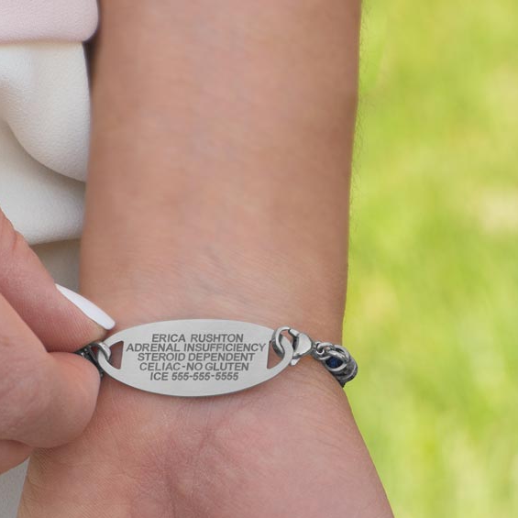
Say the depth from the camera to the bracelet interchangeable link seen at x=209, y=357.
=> 39.1 cm
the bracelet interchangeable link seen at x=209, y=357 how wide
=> 1.6 cm
